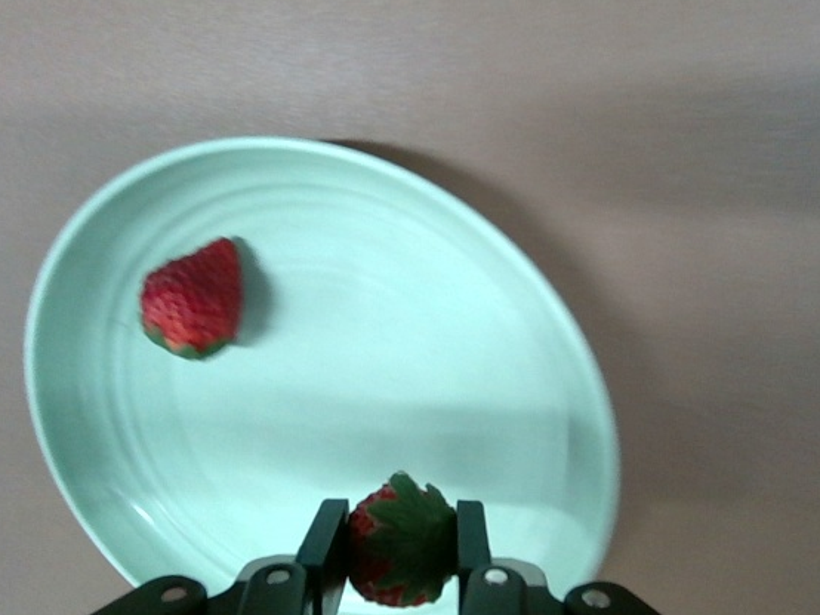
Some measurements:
<question>When the pale mint-green plate at 407,343 is moved to the strawberry at 190,301, does it go right or left in the photo?</question>
<answer>left</answer>
<question>Is the measured width of the strawberry at 190,301 above 6 cm?</question>
<answer>No.</answer>
